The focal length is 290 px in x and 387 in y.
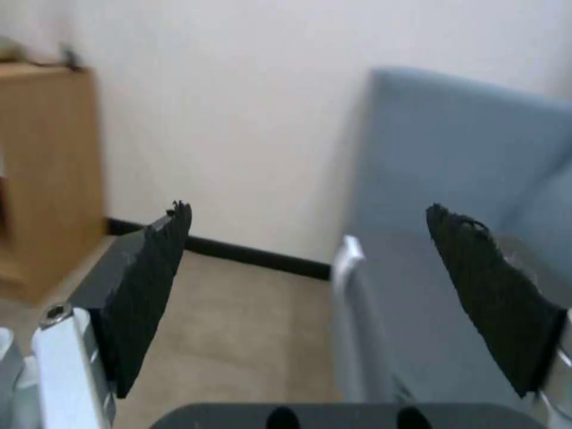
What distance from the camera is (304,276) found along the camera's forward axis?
108.2cm

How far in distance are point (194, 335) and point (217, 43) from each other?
2.075 ft

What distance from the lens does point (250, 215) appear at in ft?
3.359

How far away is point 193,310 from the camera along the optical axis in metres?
0.870

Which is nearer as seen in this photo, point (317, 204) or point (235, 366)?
point (235, 366)

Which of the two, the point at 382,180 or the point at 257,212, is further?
the point at 257,212

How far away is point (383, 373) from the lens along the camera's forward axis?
40.2 centimetres

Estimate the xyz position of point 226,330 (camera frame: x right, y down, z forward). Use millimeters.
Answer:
(-174, 250, 837)

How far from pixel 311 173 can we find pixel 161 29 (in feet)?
1.818

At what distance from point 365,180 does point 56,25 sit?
96.8cm

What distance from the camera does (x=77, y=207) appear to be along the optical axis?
88.6 cm

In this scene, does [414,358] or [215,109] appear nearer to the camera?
[414,358]

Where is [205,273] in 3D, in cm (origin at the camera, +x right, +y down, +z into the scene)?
(-28.2, 15.1, 100.3)

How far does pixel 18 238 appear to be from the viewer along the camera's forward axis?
2.324ft

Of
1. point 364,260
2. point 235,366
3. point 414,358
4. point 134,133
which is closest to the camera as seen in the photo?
point 414,358

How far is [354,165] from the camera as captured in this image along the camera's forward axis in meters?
0.928

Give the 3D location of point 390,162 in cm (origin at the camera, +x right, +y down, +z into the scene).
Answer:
(27.3, -10.3, 77.6)

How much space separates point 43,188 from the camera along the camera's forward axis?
2.498ft

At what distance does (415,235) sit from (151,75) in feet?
2.750

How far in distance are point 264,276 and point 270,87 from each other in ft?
1.584

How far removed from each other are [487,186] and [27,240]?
3.857 ft

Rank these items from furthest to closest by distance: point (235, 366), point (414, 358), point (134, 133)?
1. point (134, 133)
2. point (235, 366)
3. point (414, 358)

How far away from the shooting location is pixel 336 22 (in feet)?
2.697
